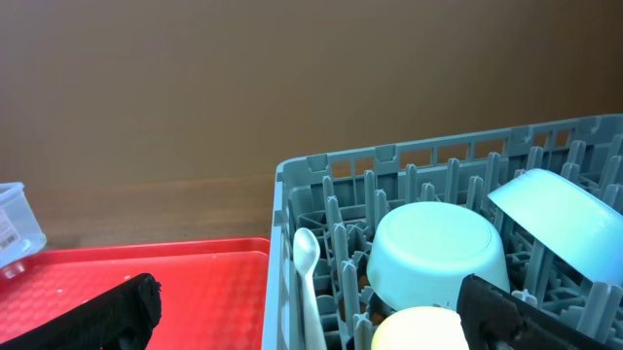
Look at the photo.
(1) fingertips to the white spoon at pixel 306,249 under 10cm?
a: Yes
b: No
Solution: b: No
(2) fingertips to the red serving tray at pixel 210,272 under 20cm?
a: Yes
b: No
Solution: b: No
